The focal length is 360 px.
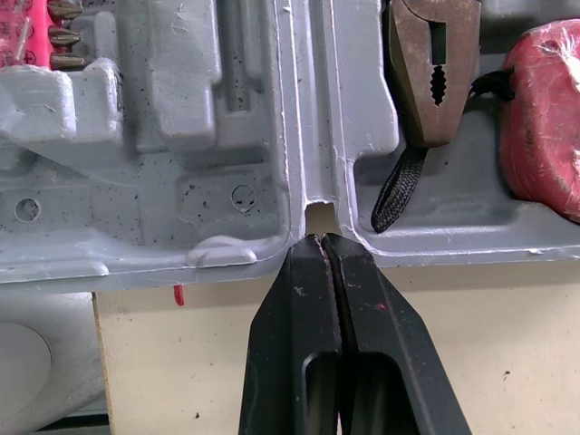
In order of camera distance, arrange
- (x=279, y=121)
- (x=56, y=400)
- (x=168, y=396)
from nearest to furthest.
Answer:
(x=279, y=121) < (x=168, y=396) < (x=56, y=400)

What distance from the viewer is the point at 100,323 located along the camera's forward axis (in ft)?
0.372

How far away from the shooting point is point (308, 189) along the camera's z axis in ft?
0.315

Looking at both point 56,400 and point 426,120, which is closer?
point 426,120

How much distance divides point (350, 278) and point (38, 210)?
0.327 ft

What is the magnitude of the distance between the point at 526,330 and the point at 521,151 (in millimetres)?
58

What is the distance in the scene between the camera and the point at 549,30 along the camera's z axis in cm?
10.1

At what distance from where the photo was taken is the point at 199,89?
99 mm

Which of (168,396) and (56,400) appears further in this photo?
(56,400)

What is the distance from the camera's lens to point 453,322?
0.114 m

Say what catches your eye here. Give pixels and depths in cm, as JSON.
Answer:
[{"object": "red tape measure", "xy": [544, 128], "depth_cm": 9.9}]

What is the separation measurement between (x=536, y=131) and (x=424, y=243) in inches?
1.78

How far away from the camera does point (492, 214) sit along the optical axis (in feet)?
0.356

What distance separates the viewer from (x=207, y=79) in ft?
0.324

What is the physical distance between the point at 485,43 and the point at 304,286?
0.099 meters

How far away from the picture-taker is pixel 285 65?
0.095 meters

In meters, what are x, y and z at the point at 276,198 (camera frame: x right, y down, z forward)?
(-0.004, -0.005, 0.095)

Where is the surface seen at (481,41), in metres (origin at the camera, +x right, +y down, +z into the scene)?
(0.060, -0.055, 0.111)
